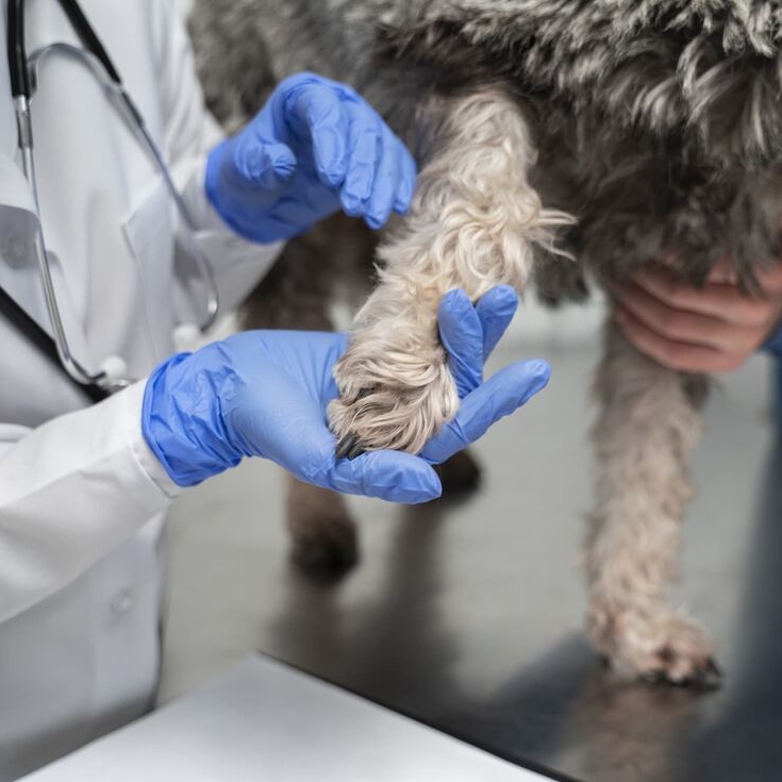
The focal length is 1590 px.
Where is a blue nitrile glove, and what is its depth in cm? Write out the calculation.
Position in the image: (300, 389)
Edge pixels: (143, 425), (550, 376)
Size in pixels = √((550 - 143)² + (425 - 376)²) = 410 px
Real size ≈ 21.0 cm
Distance = focal length · real size / size in pixels = 1590 · 21.0 / 410 = 81.4 cm
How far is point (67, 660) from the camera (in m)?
0.917
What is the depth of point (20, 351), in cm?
89.7
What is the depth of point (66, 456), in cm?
83.0
